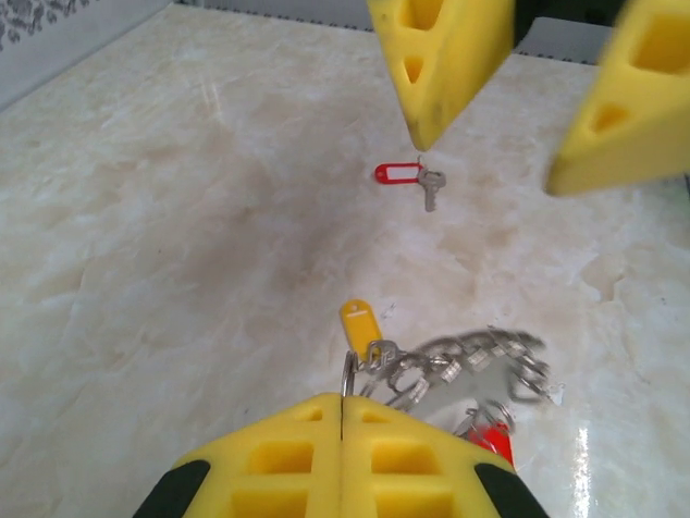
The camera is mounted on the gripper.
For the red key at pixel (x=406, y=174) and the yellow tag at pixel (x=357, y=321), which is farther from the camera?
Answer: red key
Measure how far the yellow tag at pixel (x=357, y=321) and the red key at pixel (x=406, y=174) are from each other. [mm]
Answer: 163
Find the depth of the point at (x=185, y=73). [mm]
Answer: 528
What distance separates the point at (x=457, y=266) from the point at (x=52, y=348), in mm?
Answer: 294
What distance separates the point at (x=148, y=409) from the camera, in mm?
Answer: 258
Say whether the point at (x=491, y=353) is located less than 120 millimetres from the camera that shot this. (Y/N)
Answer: N
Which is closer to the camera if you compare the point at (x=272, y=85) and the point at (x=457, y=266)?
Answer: point at (x=457, y=266)
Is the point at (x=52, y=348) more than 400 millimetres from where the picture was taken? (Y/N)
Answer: N
